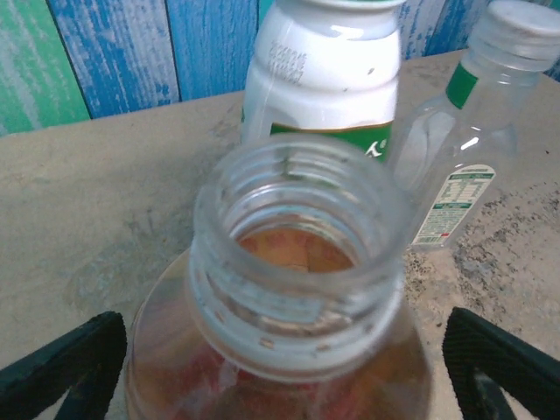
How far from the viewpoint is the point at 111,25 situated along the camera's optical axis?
308 mm

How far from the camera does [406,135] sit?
221 millimetres

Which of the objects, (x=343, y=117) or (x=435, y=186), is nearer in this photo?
(x=343, y=117)

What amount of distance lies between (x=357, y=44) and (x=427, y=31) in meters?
0.492

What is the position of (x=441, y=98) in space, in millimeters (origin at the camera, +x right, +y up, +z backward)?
(95, 67, -203)

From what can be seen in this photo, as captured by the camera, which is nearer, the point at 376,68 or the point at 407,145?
the point at 376,68

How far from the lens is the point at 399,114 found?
1.289ft

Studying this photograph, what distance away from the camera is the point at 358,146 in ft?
0.369

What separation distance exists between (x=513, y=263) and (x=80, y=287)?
31.7 centimetres

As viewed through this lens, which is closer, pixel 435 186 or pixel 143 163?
pixel 435 186

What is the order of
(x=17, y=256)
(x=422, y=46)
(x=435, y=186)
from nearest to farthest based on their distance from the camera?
1. (x=435, y=186)
2. (x=17, y=256)
3. (x=422, y=46)

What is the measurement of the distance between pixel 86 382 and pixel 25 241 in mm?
213

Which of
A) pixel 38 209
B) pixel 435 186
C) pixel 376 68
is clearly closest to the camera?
pixel 376 68

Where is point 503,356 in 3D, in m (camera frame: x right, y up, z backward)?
(0.047, -0.031, -0.071)

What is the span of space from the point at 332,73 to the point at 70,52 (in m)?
0.314

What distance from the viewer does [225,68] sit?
0.388 meters

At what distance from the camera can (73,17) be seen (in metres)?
0.291

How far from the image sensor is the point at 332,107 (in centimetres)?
10.1

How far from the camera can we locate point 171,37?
1.112 ft

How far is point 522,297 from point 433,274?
0.213 feet

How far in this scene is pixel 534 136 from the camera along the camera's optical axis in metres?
0.388

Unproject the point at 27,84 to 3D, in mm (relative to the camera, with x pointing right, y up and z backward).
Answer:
(-232, 115, -308)

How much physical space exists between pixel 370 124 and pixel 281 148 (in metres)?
0.029
